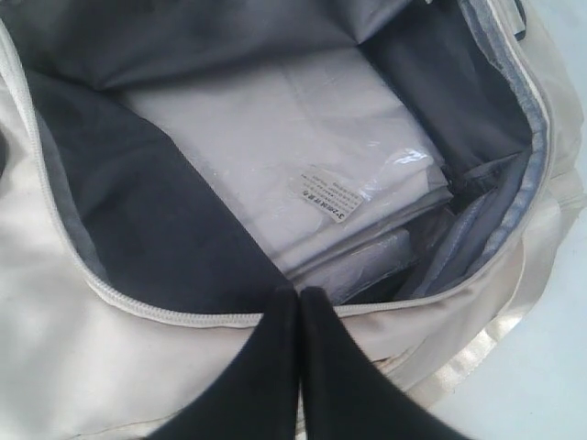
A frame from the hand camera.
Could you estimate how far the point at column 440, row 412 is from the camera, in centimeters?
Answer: 35
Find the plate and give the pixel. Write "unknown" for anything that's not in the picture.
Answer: unknown
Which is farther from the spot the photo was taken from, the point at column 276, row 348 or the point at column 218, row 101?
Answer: point at column 218, row 101
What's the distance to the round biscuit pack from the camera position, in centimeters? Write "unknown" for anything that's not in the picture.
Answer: unknown
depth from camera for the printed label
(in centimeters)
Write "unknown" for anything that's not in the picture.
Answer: 33
